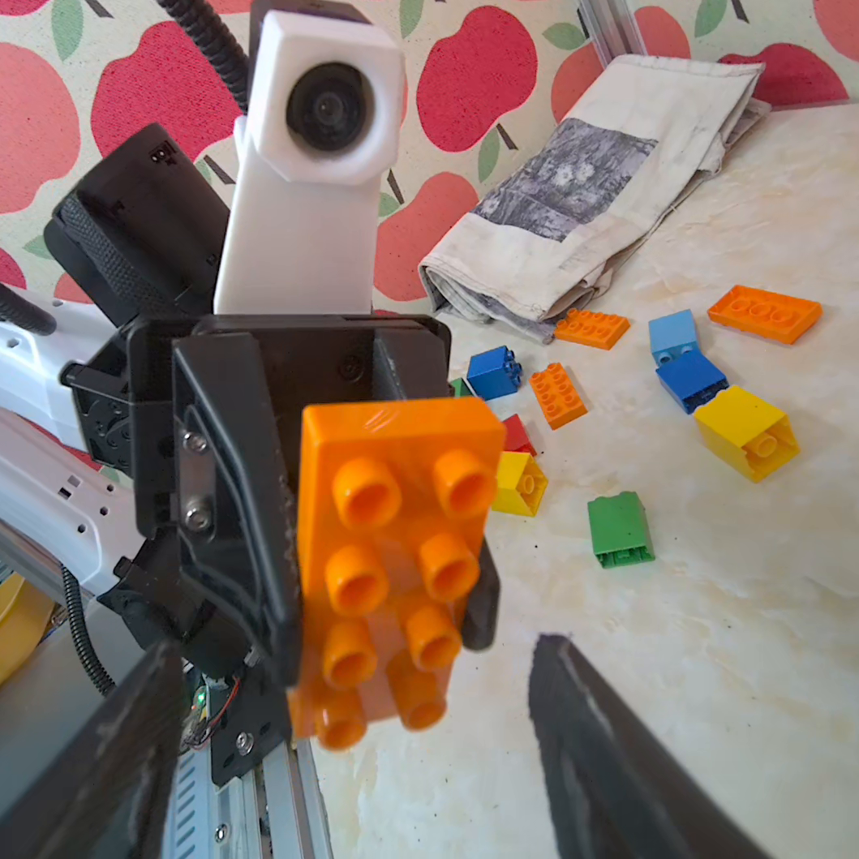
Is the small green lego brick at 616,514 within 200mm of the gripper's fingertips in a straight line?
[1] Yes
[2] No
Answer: 2
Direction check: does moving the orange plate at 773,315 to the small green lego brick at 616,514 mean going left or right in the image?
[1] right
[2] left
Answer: 2
